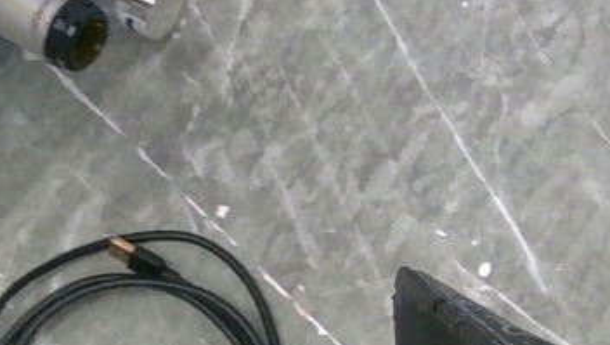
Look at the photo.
1. Compute the depth of the surface at x=283, y=292 in camera coordinates. I need it in millimeters.
roughly 395 mm
2. Depth of the surface at x=125, y=312 from the viewer? I need it in millimeters.
roughly 384 mm
3. Would you say the surface at x=399, y=21 is behind the surface at x=205, y=279, depth-wise, from the camera's view? Yes or no?
yes
